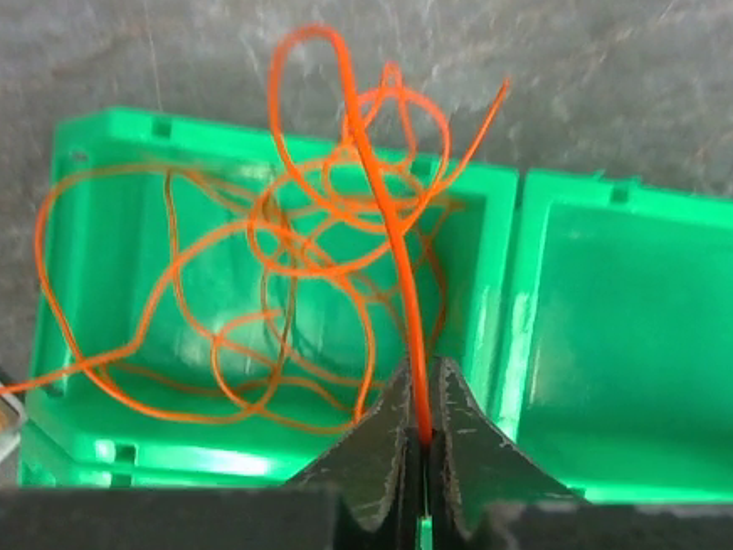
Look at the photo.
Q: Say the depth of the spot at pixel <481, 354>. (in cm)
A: 23.1
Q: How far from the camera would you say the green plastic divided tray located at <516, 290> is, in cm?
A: 23.0
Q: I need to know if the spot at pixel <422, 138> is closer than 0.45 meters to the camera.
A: Yes.
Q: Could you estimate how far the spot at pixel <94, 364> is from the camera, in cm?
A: 28.0
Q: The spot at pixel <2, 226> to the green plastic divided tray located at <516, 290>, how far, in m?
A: 0.230
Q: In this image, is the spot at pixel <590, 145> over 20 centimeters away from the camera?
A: Yes.
